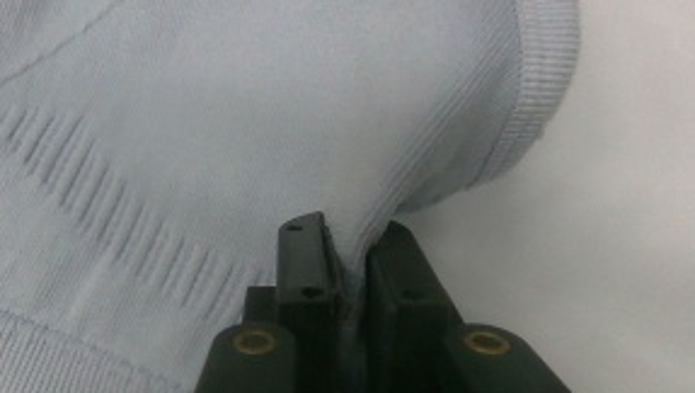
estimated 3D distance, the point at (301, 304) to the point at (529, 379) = 3 centimetres
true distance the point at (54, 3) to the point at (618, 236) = 18 centimetres
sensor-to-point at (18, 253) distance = 14 centimetres
